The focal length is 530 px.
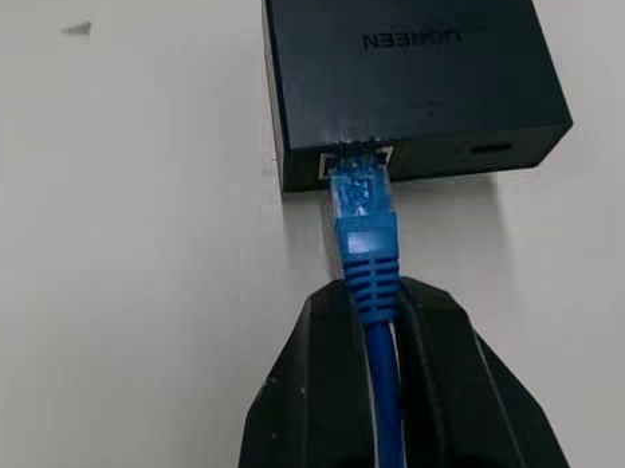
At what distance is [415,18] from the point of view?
0.112 metres

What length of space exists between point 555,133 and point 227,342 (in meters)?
0.083

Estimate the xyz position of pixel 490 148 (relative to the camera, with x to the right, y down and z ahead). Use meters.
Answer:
(0.037, -0.018, 0.112)

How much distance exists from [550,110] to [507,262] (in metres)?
0.036

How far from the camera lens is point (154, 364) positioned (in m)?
0.116

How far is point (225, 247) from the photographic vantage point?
4.89 inches

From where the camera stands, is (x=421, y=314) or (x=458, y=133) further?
(x=458, y=133)

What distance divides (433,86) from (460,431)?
0.234 feet

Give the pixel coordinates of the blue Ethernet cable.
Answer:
(368, 278)

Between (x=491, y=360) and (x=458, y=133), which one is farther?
(x=458, y=133)

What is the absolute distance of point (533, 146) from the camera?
113 mm

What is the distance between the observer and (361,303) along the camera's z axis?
0.091 metres

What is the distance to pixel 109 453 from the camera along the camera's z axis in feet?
0.366

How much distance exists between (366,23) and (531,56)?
0.116 ft

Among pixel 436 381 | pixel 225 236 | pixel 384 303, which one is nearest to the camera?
pixel 436 381

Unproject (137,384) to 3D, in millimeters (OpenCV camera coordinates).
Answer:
(-38, 32, 115)

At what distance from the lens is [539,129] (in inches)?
4.21

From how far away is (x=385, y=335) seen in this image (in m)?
0.090
